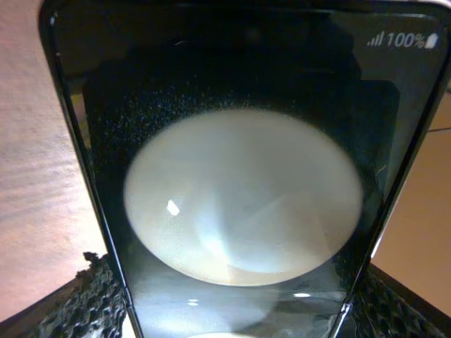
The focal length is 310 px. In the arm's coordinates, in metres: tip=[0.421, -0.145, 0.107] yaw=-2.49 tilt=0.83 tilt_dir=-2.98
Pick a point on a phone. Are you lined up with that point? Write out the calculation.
Phone: at (338, 64)
Where the gripper would land if lowered straight down: (240, 277)
Gap right in the picture: about 0.022 m
Gap up in the picture: about 0.064 m
Picture right, in the arm's axes = (cos(yaw), sin(yaw)) = (cos(-2.49), sin(-2.49)) = (-0.795, -0.606)
Picture up, in the arm's axes = (-sin(yaw), cos(yaw)) = (0.606, -0.795)
Move = gap right * picture right + gap up * picture up = 0.022 * (-0.795, -0.606) + 0.064 * (0.606, -0.795) = (0.021, -0.064) m
Target = tip + move = (0.421, -0.145) + (0.021, -0.064) = (0.442, -0.209) m
Length of the move = sqrt(0.021^2 + (-0.064)^2) = 0.067 m
Lined up (within 0.02 m)? 0.067 >= 0.02, so no
